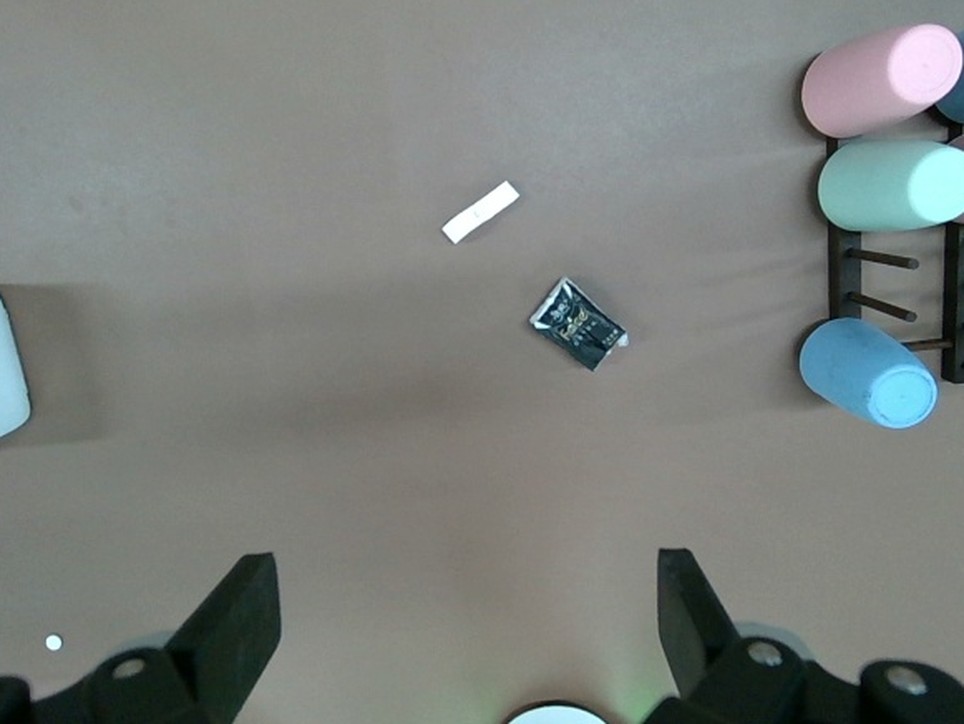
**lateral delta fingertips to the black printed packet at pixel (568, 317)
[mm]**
Right 65 millimetres.

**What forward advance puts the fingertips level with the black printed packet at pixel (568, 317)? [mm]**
About 419 millimetres.

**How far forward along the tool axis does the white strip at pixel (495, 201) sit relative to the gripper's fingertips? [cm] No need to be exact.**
About 43 centimetres.

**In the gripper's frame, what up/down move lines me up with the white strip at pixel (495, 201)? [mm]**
Up 124 millimetres.

